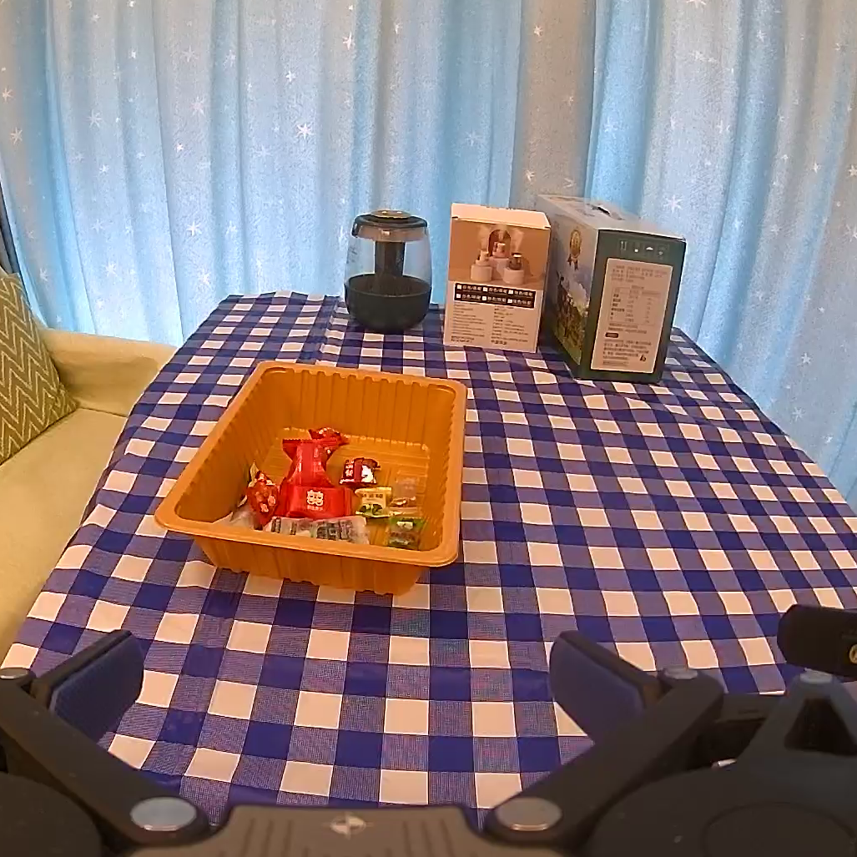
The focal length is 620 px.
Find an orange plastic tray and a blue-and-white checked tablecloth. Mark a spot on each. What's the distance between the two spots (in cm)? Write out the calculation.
Orange plastic tray: at (364, 387), depth ≈ 62.0 cm
Blue-and-white checked tablecloth: at (614, 541), depth ≈ 51.0 cm
Difference across the image ≈ 26.3 cm
Depth difference = 62.0 - 51.0 = 11.0 cm
Straight-line distance = √(difference across the image² + depth difference²) = √(26.3² + 11.0²) = 28.5 cm
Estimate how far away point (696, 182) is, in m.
0.81
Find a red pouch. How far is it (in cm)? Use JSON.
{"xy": [311, 491], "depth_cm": 51.5}
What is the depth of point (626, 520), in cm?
53.5
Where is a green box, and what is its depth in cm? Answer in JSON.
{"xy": [618, 291], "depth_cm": 69.1}
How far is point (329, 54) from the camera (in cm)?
91.4
